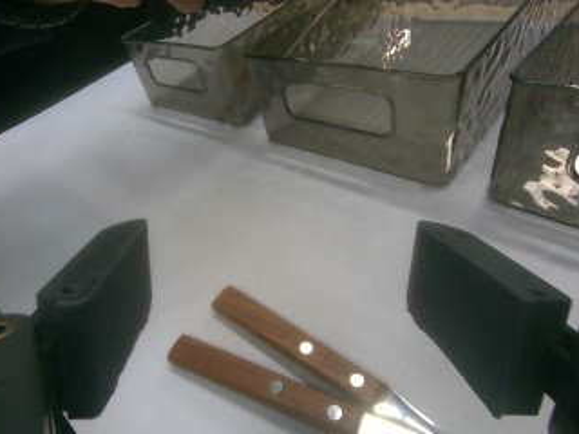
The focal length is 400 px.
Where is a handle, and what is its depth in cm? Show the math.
Location: (317, 409)
Edges: (259, 401), (271, 373)
Size in the image = √((271 − 259)² + (401 − 373)²) = 30 px
Actual size ≈ 1.3 cm
Depth = focal length × actual size / size in the image = 400 × 1.3 / 30 = 17.3 cm
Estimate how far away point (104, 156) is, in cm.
39.2
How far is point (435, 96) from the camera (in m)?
0.208
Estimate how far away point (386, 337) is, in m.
0.189
